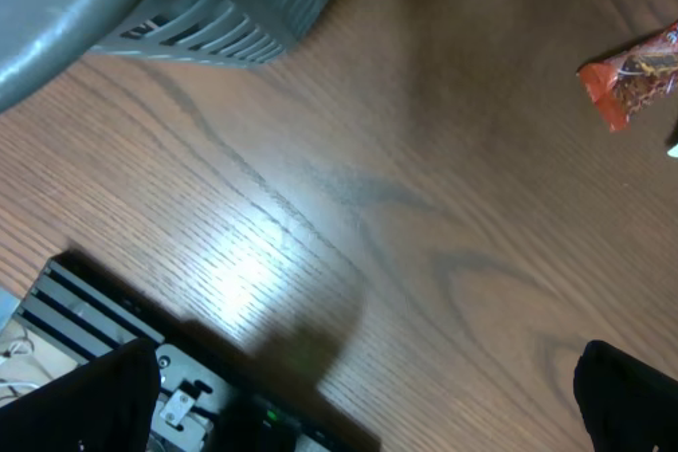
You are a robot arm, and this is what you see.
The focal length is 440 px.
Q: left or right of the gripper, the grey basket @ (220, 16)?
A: Left
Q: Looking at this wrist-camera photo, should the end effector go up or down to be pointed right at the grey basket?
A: Up
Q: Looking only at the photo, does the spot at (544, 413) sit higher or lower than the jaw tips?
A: Lower
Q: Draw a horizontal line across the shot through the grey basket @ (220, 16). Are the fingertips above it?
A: No
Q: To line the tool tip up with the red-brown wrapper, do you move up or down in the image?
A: Up
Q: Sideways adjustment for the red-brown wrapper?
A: 19.8 centimeters right
